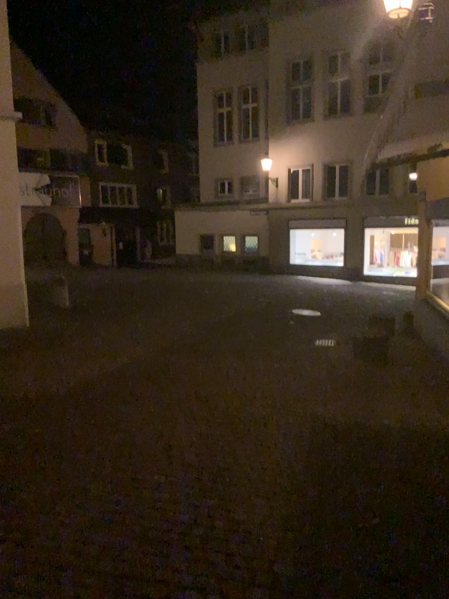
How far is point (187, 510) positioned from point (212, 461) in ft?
2.41

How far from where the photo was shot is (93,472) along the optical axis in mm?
3357

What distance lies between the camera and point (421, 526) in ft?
9.36

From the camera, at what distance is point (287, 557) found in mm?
2572

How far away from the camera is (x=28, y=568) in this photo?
234cm

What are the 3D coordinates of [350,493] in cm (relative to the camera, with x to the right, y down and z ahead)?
(84, 132, 329)

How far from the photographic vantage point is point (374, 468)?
3.68 meters

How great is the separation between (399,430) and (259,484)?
5.37 ft

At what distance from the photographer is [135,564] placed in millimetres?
2428

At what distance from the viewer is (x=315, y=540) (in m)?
2.73

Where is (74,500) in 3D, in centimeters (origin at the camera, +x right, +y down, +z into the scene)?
(-88, 124, 297)

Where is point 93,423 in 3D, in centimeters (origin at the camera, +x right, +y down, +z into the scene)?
(-111, 112, 426)

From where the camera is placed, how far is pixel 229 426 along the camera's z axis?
4.37m

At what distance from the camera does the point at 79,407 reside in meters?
4.64
